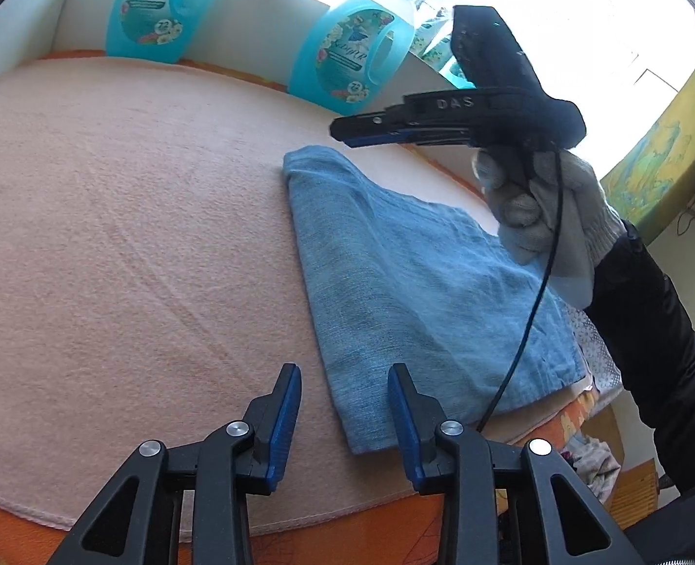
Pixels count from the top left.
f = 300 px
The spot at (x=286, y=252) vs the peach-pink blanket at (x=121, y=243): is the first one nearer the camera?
no
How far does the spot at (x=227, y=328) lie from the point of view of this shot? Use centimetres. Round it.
about 14 cm
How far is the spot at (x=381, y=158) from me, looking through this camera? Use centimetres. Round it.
about 46 cm
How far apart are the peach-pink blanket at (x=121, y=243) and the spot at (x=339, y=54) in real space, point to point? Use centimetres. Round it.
about 45 cm
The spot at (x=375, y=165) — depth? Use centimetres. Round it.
about 42 cm
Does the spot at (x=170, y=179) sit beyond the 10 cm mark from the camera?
yes
